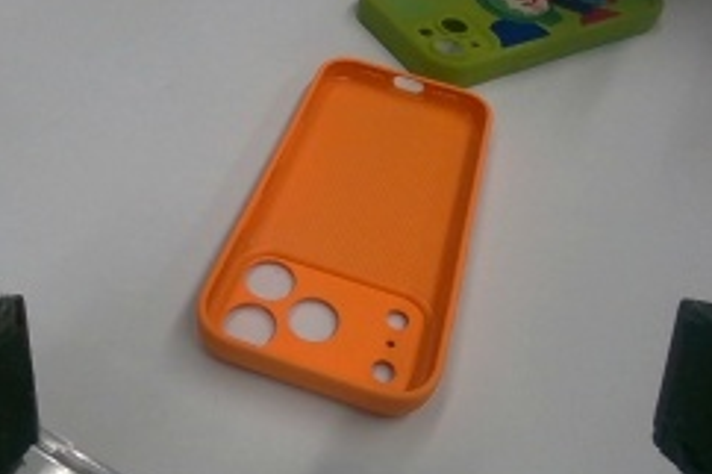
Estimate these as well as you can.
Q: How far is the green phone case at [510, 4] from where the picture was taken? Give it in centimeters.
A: 31.1
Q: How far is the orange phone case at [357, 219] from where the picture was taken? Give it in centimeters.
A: 23.1
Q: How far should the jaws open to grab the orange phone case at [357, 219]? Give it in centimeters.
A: 7.6
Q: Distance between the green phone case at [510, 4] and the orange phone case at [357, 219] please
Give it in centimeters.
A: 16.1
